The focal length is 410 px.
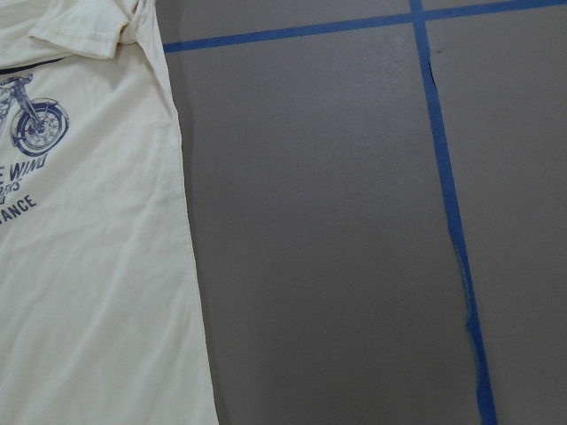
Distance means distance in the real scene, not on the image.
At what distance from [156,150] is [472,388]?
0.29 m

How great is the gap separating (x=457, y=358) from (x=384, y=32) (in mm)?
265

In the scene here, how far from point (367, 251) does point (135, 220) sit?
181mm

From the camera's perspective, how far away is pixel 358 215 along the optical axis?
306 millimetres

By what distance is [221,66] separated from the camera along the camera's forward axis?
1.181 feet

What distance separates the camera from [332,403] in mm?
271

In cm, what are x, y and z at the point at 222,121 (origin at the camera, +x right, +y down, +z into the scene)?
(-5.2, -7.5, 34.3)

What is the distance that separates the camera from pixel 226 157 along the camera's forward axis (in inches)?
13.12

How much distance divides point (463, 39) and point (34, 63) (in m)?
0.39

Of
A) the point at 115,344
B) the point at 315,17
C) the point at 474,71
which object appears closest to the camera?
the point at 115,344

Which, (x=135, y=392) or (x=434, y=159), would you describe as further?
(x=434, y=159)

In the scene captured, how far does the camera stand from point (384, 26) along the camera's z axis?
1.158 ft

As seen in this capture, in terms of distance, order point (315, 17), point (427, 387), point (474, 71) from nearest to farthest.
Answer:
point (427, 387)
point (474, 71)
point (315, 17)

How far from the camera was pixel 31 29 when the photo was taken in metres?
0.39

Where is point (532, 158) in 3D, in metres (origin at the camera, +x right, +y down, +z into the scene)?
(0.184, -0.040, 0.304)

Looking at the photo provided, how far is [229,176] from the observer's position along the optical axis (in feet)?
1.07

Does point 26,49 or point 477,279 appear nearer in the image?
point 477,279

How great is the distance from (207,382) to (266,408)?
0.143ft

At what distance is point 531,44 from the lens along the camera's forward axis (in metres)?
0.33

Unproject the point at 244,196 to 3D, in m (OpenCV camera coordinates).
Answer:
(-0.032, -0.012, 0.321)

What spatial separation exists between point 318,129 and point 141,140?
5.87 inches

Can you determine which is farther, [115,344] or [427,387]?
[115,344]

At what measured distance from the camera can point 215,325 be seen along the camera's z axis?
29.4 centimetres
